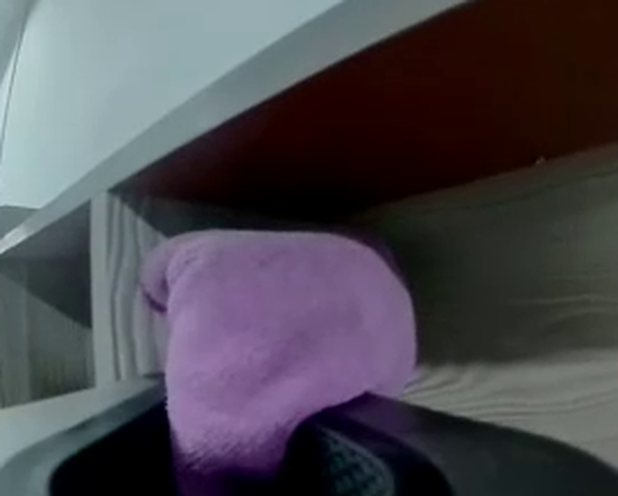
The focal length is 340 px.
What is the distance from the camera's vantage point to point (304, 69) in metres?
0.059

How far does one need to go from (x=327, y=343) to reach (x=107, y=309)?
0.070 metres

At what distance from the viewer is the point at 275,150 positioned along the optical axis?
0.300 feet

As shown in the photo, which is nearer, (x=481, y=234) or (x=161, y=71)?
(x=481, y=234)

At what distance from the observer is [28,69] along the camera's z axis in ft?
2.513

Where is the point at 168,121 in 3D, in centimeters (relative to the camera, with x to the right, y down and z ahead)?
(-3.7, -3.4, 8.0)

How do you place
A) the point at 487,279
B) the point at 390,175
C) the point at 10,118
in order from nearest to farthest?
the point at 390,175
the point at 487,279
the point at 10,118

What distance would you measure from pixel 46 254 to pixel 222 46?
0.804 feet

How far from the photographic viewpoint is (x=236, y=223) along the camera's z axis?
0.152 metres

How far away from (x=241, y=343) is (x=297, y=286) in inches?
0.78

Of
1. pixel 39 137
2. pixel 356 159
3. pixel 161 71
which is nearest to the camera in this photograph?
pixel 356 159

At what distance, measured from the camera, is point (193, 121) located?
2.96 inches

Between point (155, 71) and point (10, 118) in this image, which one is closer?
point (155, 71)

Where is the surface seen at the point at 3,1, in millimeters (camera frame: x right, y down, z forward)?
(-1630, -1366, 1078)

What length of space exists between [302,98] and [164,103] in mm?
301

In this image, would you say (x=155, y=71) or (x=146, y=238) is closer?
(x=146, y=238)

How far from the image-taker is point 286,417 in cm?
7.7

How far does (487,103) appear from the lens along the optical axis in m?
0.079

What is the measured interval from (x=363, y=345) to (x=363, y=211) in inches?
4.46

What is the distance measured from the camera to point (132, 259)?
106 millimetres

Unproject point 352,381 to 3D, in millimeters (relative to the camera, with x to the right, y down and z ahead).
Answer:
(12, 34, 87)

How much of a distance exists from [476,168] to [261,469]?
0.134 m

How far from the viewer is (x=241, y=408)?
75 millimetres
